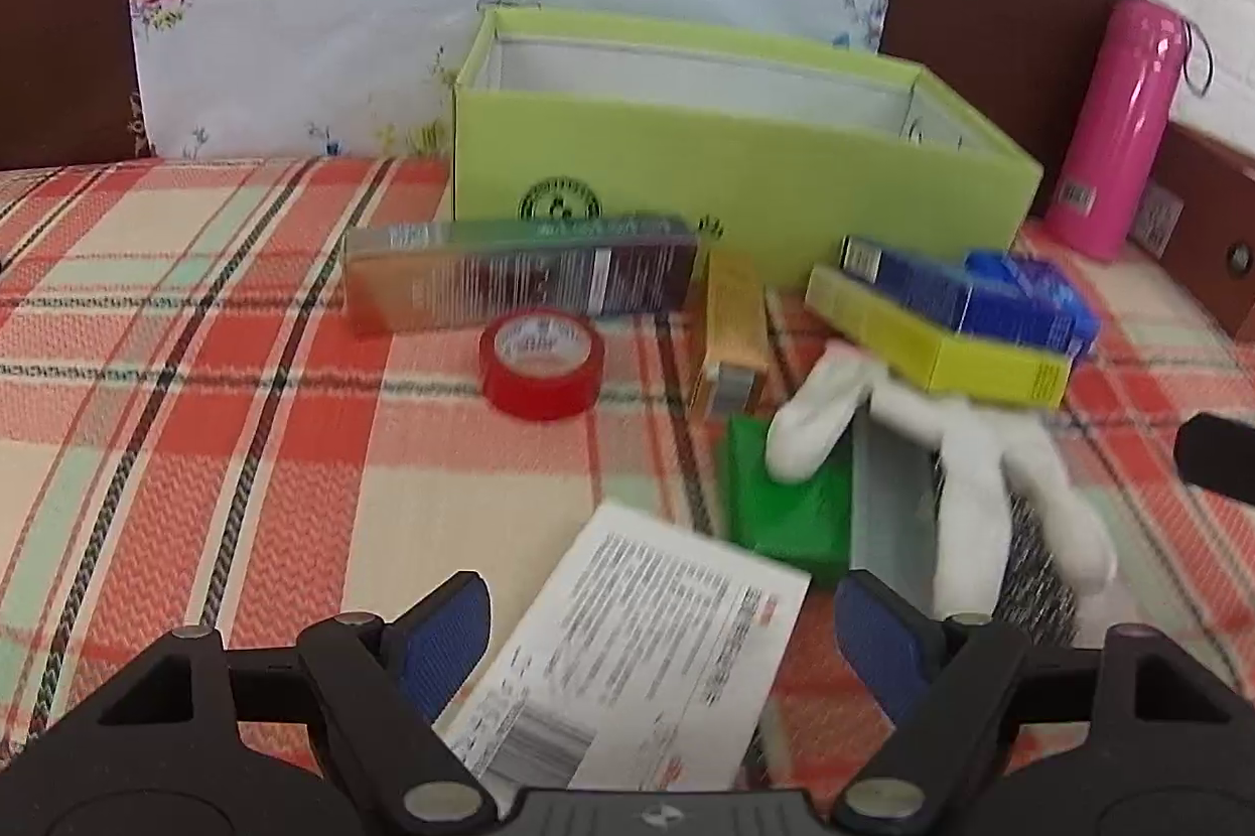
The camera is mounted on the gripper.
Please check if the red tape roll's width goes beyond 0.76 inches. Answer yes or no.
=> Yes
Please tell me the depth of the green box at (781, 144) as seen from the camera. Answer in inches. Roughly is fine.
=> 12 inches
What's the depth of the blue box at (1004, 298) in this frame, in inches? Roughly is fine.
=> 10 inches
